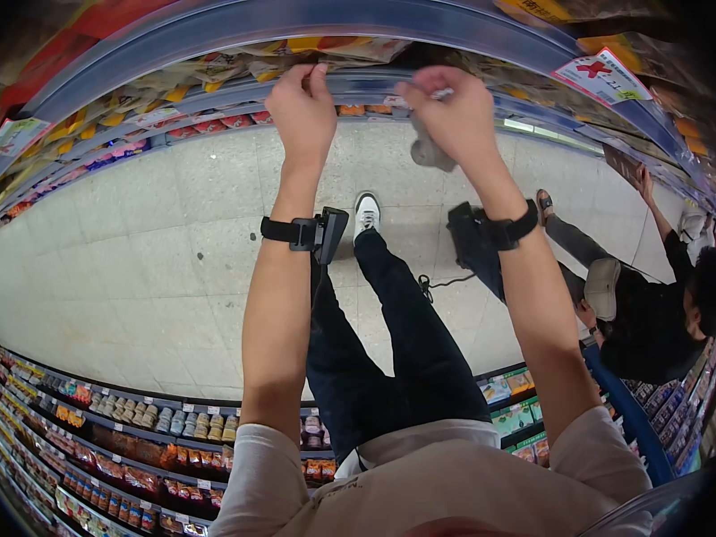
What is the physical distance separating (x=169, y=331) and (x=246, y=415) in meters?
1.50

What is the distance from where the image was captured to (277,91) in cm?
25.1

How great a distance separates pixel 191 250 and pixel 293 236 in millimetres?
1106

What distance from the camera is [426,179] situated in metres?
1.09

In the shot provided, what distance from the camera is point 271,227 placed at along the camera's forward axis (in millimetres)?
295

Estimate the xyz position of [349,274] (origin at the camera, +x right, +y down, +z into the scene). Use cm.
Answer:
(-3.8, 2.8, 130.3)

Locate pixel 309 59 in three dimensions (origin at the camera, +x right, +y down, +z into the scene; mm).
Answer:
(-58, -263, 269)

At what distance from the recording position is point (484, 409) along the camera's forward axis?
46.5 cm

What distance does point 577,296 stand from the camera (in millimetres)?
846

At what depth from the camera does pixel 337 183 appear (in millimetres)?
1114

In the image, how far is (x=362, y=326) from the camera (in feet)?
4.74

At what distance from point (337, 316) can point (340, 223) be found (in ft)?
1.61

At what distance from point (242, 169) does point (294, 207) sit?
87.0 centimetres

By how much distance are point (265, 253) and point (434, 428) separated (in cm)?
42.7

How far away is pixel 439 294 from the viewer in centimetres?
148.3

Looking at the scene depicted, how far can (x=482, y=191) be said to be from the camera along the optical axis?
0.832 ft

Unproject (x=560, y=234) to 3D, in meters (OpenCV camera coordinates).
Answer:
(1.043, -0.170, 1.128)

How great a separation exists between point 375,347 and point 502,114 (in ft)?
4.26
